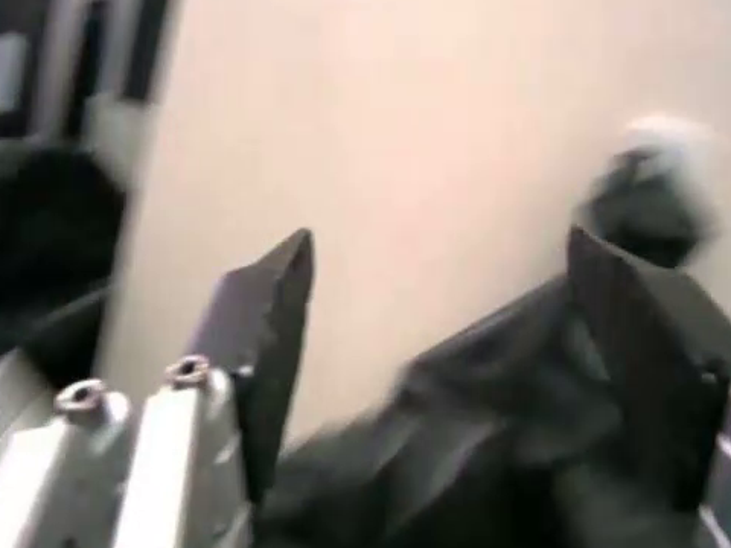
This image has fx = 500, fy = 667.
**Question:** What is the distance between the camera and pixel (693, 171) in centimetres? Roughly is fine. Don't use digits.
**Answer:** thirty-five centimetres

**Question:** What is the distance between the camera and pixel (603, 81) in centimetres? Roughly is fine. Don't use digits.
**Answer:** thirty-nine centimetres

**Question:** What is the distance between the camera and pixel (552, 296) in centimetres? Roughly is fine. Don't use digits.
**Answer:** thirty-eight centimetres

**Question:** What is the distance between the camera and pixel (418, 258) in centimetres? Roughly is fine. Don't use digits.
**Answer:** forty-seven centimetres

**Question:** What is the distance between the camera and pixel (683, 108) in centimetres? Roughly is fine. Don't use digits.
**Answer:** thirty-five centimetres

